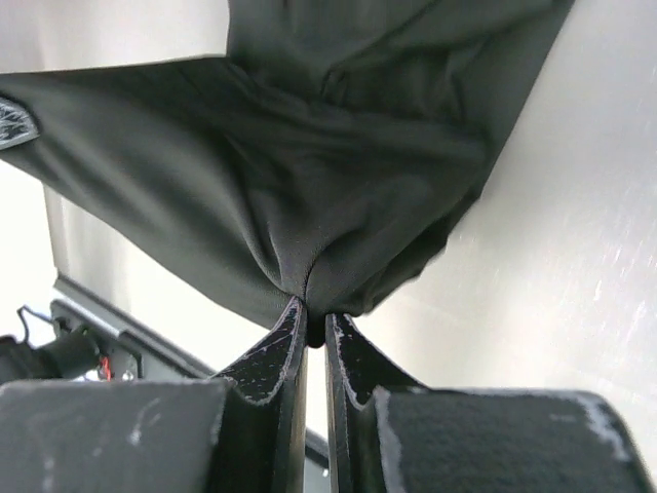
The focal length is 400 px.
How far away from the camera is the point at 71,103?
7.07 inches

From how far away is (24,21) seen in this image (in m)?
0.441

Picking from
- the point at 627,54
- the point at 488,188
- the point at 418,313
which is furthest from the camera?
the point at 418,313

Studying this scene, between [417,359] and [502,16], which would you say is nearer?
[502,16]

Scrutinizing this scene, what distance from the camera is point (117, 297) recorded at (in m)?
0.514

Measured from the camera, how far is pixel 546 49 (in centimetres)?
21.4

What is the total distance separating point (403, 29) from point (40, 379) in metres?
0.551

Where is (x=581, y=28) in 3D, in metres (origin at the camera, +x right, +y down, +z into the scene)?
(0.133, -0.116, 0.208)

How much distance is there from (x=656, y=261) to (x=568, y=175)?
0.067m

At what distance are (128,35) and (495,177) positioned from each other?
0.350 meters

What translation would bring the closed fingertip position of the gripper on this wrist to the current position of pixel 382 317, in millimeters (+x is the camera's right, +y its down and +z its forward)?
(47, 34, 173)

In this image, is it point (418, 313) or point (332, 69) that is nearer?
point (332, 69)

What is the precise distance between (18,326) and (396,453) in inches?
34.87

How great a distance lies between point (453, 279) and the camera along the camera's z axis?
0.283 m

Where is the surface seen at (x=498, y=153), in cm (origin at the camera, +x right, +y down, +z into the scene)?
(10.3, -5.8, 24.2)

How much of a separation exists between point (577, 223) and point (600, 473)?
0.244 metres

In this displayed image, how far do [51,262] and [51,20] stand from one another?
1.047 ft

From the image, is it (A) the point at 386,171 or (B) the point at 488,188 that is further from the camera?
(B) the point at 488,188

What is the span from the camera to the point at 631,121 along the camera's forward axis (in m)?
0.209

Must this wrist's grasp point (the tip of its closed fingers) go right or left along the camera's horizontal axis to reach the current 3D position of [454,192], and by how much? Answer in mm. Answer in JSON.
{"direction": "right", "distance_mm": 75}

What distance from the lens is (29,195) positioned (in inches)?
21.54

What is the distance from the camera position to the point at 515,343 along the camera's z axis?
0.274m

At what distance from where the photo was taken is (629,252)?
22.6 cm

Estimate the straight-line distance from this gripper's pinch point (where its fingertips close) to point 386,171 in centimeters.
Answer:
11.0

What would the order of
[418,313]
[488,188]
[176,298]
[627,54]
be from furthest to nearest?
[176,298], [418,313], [488,188], [627,54]

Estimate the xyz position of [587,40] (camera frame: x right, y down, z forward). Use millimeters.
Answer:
(136, -110, 209)

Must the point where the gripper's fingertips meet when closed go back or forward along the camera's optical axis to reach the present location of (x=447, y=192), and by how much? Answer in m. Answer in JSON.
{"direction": "forward", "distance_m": 0.074}
